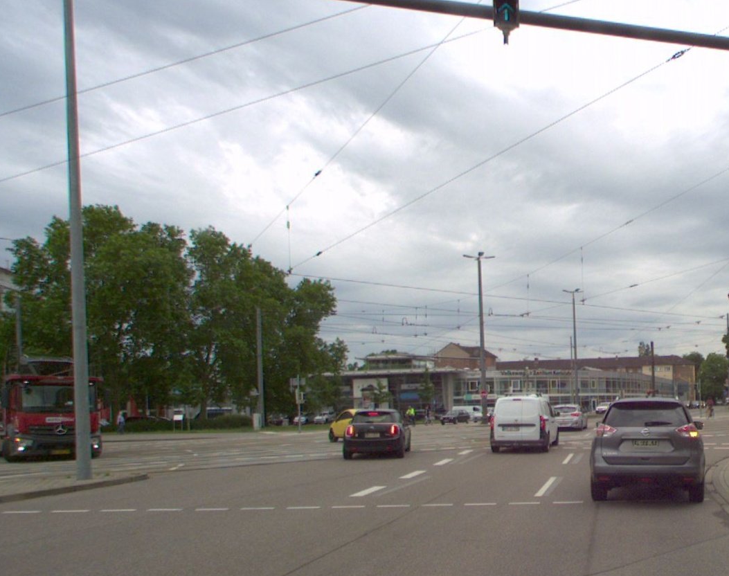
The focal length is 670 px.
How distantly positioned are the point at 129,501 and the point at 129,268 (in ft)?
173

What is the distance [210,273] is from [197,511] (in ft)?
213

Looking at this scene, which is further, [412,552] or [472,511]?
[472,511]

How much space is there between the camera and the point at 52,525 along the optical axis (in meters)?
10.5

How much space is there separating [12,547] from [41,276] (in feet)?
222

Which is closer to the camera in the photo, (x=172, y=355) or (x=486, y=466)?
(x=486, y=466)

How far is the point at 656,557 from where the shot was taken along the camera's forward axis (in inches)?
234

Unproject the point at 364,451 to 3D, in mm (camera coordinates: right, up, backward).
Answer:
(58, -4475, -19246)

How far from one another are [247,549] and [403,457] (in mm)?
12363

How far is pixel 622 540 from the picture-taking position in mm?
6817

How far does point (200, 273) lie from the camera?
261ft

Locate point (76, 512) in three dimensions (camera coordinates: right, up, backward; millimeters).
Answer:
(-4196, -3486, -11841)

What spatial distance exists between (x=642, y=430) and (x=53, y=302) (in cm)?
6351

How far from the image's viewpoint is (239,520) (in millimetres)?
10060

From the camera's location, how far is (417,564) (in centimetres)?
636

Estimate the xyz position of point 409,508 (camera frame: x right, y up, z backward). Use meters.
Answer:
(0.66, -3.30, -10.25)

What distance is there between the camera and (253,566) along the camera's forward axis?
6854 millimetres

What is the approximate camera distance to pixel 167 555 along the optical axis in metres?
7.73

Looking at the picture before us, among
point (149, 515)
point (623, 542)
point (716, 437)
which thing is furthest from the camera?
point (716, 437)

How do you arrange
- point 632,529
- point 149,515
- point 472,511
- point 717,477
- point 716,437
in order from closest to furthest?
point 632,529 < point 472,511 < point 149,515 < point 717,477 < point 716,437

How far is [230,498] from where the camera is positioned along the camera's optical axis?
13.1m

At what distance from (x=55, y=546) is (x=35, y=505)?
4.75 m

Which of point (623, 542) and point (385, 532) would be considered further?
point (385, 532)
